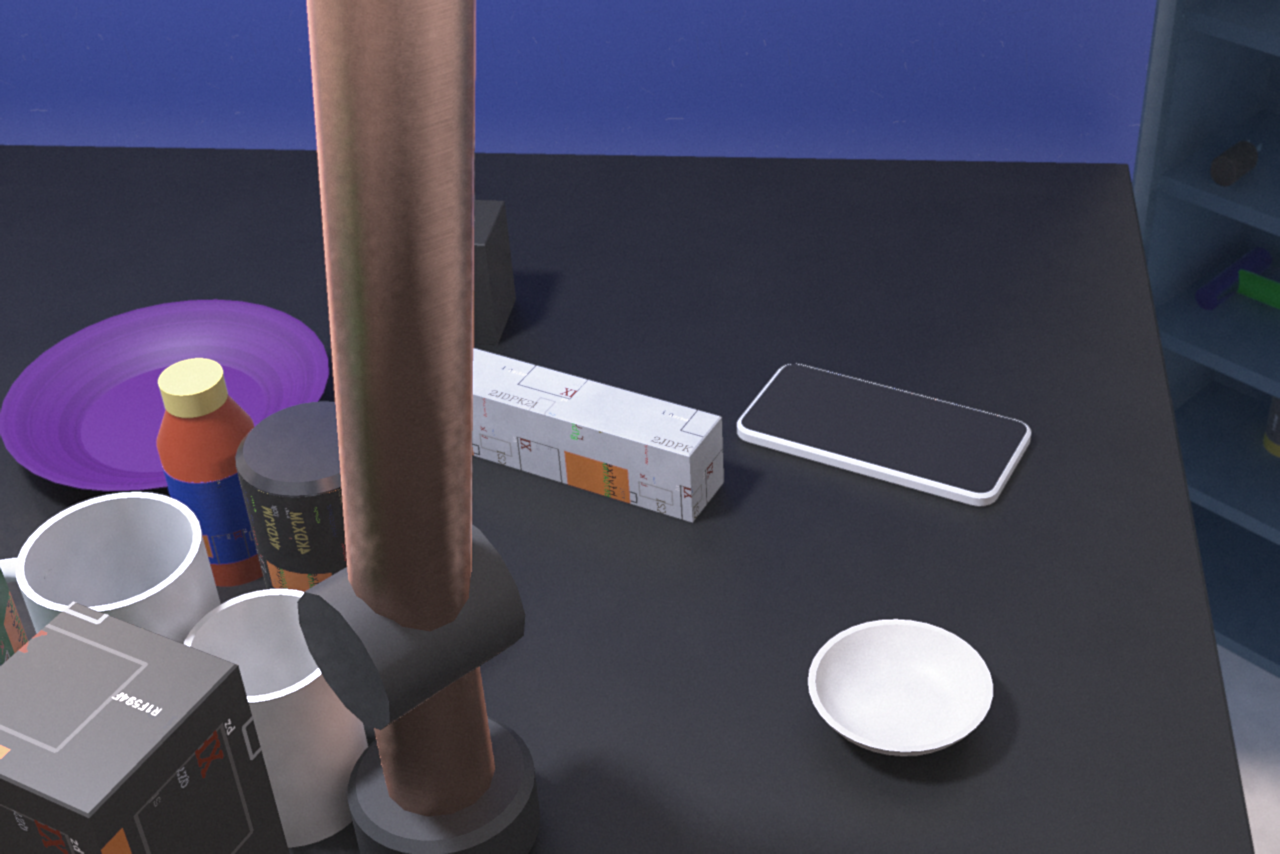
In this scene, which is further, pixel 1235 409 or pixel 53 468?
pixel 1235 409

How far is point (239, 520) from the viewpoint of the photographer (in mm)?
846

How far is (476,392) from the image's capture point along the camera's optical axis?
0.913m

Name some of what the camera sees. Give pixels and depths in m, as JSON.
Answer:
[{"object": "bottle", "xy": [208, 464], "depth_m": 0.821}, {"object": "phone", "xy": [886, 433], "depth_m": 0.925}]

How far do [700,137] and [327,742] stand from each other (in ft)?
2.138

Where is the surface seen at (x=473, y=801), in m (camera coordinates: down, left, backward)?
(0.152, 0.067, -0.699)

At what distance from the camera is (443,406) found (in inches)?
21.92

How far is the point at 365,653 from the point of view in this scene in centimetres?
62.3

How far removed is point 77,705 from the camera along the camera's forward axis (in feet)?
1.692

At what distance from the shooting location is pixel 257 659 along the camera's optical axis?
2.453ft

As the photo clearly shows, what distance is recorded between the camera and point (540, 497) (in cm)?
91.0

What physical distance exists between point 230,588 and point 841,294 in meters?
0.410

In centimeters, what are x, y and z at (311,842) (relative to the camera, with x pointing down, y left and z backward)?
(17.6, 13.9, -73.3)

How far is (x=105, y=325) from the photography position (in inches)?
40.39

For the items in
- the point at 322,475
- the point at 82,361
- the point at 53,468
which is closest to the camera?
the point at 322,475

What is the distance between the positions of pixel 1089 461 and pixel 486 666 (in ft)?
1.108

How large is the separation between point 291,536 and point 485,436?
19.7 centimetres
